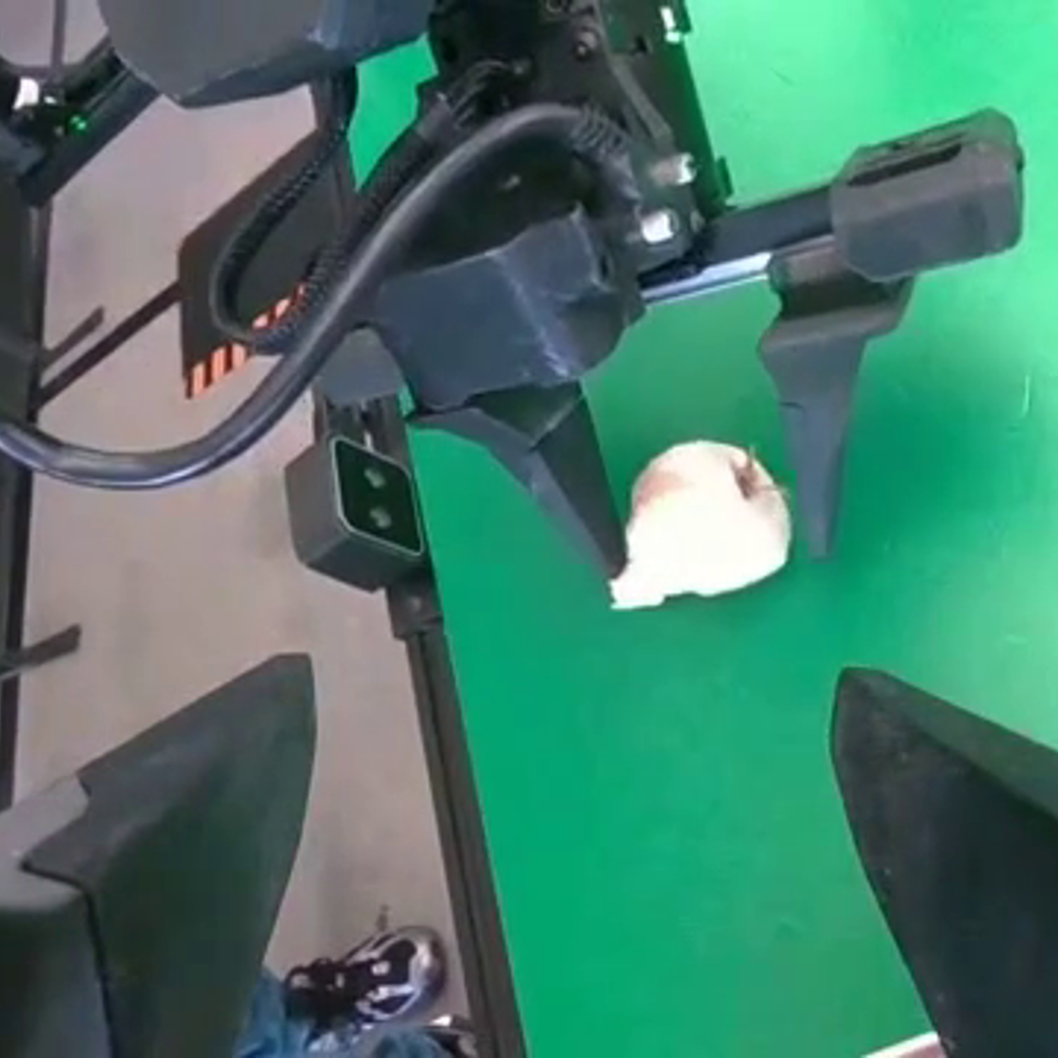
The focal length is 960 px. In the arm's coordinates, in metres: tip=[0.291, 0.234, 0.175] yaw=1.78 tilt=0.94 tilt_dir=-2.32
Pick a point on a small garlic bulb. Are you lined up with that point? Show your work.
Small garlic bulb: at (709, 527)
Where the gripper would land if lowered straight down: (972, 809)
Gap right in the picture ≈ -0.047 m
Gap up in the picture ≈ 0.075 m
Picture right, in the arm's axes = (cos(yaw), sin(yaw)) = (cos(1.78), sin(1.78)) = (-0.208, 0.978)
Picture up, in the arm's axes = (-sin(yaw), cos(yaw)) = (-0.978, -0.208)
Move = gap right × picture right + gap up × picture up = -0.047 × (-0.208, 0.978) + 0.075 × (-0.978, -0.208) = (-0.064, -0.062) m
New position = tip + move = (0.291, 0.234) + (-0.064, -0.062) = (0.227, 0.172) m
Distance to move = √((-0.064)² + (-0.062)²) = 0.089 m
Lined up (within 0.02 m)? 0.089 ≥ 0.02, so no
